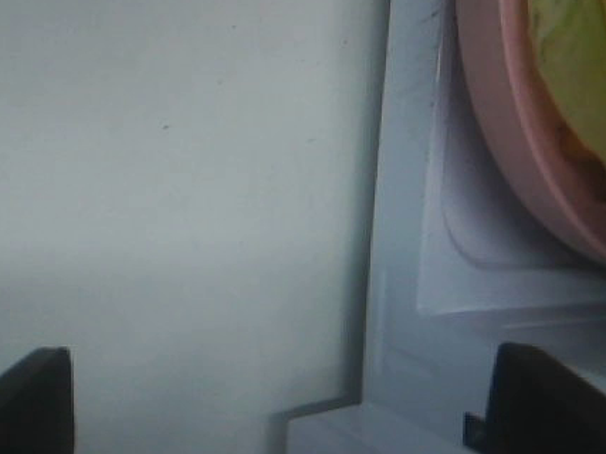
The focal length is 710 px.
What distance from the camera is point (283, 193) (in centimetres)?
27.6

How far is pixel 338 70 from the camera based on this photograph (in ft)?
0.921

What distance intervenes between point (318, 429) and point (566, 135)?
0.440 ft

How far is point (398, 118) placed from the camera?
0.262m

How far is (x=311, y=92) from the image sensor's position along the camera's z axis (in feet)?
0.906

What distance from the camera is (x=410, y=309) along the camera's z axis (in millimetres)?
255

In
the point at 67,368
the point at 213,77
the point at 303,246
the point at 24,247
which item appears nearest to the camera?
the point at 67,368

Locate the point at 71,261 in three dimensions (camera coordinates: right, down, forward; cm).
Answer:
(-7.7, 1.2, 23.5)

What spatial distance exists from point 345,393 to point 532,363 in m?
0.200

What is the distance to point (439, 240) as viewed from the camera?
0.257 meters

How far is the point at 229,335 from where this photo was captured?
27.1 centimetres

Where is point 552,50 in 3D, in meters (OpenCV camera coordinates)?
(0.085, -0.060, 0.244)

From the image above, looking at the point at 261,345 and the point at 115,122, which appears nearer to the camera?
the point at 115,122

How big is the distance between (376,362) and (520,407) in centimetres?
16.3

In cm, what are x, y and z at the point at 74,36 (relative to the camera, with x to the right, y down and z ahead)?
(-7.4, -6.2, 22.7)

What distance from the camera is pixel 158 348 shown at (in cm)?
25.6

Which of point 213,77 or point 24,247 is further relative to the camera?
point 213,77

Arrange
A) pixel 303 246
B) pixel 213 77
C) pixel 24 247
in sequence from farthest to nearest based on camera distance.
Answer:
pixel 303 246 → pixel 213 77 → pixel 24 247

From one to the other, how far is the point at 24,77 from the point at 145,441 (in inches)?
5.27

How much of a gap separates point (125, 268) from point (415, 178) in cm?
10.7

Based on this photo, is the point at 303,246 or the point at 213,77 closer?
the point at 213,77

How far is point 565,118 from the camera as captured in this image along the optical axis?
24.8 cm
